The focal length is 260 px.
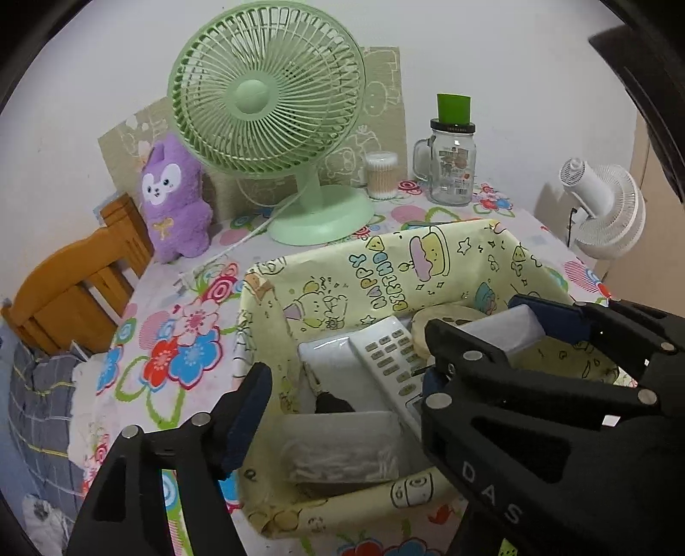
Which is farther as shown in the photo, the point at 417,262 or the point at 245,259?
the point at 245,259

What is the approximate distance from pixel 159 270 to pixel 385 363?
430 mm

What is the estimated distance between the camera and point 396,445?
0.10 metres

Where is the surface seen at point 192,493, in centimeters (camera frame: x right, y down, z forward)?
(-3.7, 4.8, 4.3)

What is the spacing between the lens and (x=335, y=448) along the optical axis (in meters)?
0.10

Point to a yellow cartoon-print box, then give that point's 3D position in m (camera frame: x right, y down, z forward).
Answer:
[385, 274], at (0.030, -0.018, 0.194)

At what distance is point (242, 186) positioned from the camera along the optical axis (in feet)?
1.43

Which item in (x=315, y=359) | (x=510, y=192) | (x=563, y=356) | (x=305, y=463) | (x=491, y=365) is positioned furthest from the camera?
(x=510, y=192)

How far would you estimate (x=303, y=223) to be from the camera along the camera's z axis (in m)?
0.37

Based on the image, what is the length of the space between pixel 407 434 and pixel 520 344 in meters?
0.09

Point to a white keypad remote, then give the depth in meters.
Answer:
(390, 355), 0.192 meters

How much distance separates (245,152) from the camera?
0.23 metres

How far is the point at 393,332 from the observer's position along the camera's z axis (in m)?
0.20

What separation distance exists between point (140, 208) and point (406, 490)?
60.9cm

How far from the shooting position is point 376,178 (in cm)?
41.0

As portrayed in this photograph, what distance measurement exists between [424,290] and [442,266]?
0.084 feet

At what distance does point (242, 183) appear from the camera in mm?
434

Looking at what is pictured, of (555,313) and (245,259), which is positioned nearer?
(555,313)

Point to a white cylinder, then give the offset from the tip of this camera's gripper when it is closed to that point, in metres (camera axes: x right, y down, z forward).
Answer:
[501,327], offset (0.080, -0.020, -0.013)

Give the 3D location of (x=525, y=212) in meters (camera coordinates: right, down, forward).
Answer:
(0.320, -0.154, 0.371)
